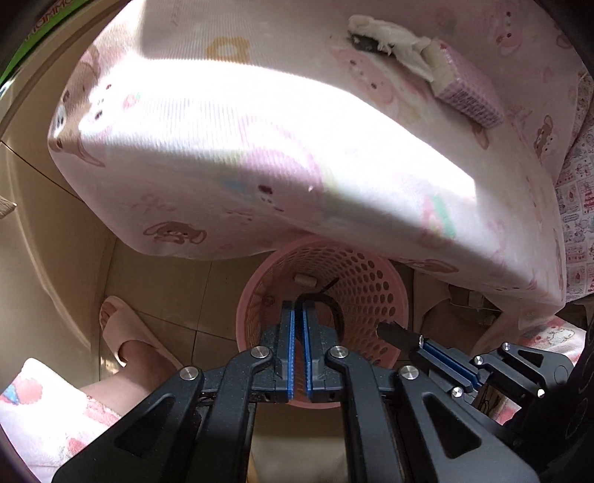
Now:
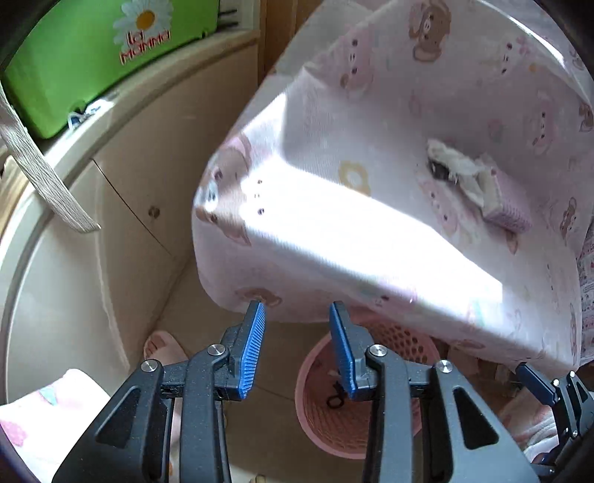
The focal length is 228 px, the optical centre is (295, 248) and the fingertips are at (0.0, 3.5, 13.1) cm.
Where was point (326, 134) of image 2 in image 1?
[201, 20]
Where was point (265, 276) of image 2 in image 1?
[162, 204]
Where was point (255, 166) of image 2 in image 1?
[105, 72]
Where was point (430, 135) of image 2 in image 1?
[353, 14]
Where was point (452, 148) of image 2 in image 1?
[381, 20]
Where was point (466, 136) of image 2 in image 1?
[406, 20]
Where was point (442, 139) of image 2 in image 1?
[368, 15]
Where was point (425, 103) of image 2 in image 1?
out of view
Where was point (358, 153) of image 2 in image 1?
[242, 29]
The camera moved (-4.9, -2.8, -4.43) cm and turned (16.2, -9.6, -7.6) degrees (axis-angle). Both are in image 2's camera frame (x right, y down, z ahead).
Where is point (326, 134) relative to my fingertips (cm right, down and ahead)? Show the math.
Match in image 1: (201, 20)
Lens distortion: too large to triangulate
Estimated depth ≈ 16.5 cm
Right of the camera ≈ 2.5 cm
Down from the camera ≈ -9.1 cm
From the fingertips = (right, down, depth) - fingertips = (2.5, -9.1, 16.5) - (0.0, 3.5, 13.1) = (2.5, -12.6, 3.4) cm
Between the fingers? no
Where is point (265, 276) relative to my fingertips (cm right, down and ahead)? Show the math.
Match in image 1: (162, 204)
Lens distortion: too large to triangulate
Estimated depth ≈ 24.1 cm
Right of the camera = (x - centre x) * depth / focal length = (265 - 295) * 24.1 / 228 = -3.2 cm
Down from the camera = (y - centre y) * depth / focal length = (276 - 248) * 24.1 / 228 = 3.0 cm
From the fingertips = (right, down, depth) - fingertips = (-3.2, 3.0, 24.1) - (0.0, 3.5, 13.1) = (-3.2, -0.5, 11.0) cm
Between the fingers? no
